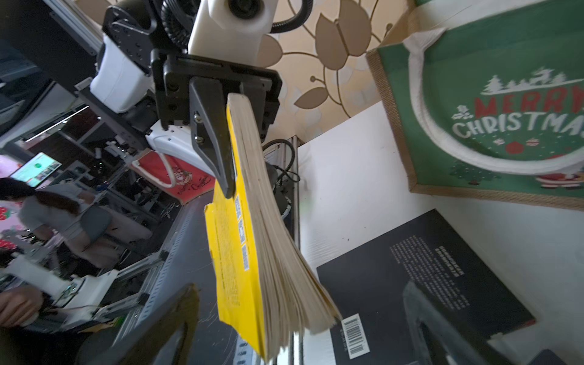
[request] To point the jaws dead-on at the canvas bag seen at (479, 109), how much should they move horizontally and vertically in the gripper's frame?
Options: left by 8.0 inches, up by 2.0 inches | left by 8.0 inches, down by 2.0 inches | right by 8.0 inches, down by 2.0 inches | right by 8.0 inches, up by 2.0 inches
[reply] right by 8.0 inches, up by 2.0 inches
[request] What advance is still needed to bring the fingertips level with the canvas bag seen at (479, 109)?
Options: 39.3 inches | 7.0 inches | 22.1 inches | 12.5 inches
[reply] 7.0 inches
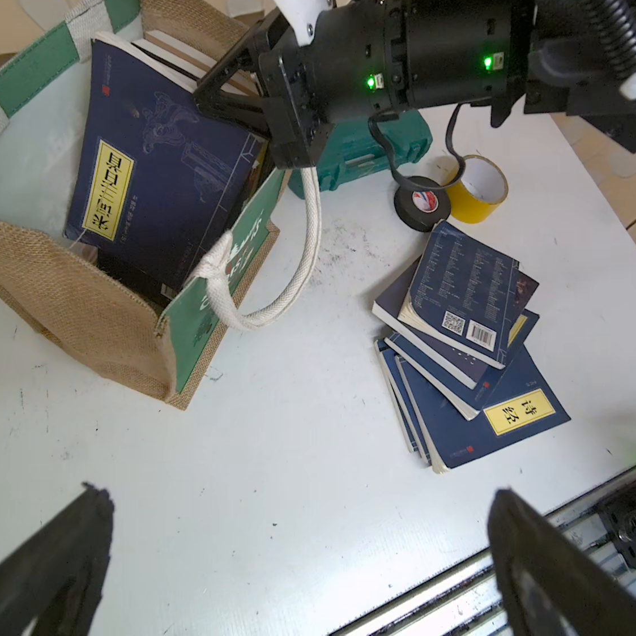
[request] To point the jaws dead-on at the dark book seen at (168, 165), how much should they move horizontally and vertically in the gripper's frame?
Options: left by 4.5 inches, down by 1.3 inches | left by 4.5 inches, up by 1.3 inches | right by 4.5 inches, up by 1.3 inches | right by 4.5 inches, down by 1.3 inches
[reply] left by 4.5 inches, up by 1.3 inches
[request] What advance is still needed to bring the fingertips level with the dark book seen at (168, 165)?
Options: 10.9 inches | 5.0 inches
[reply] 10.9 inches
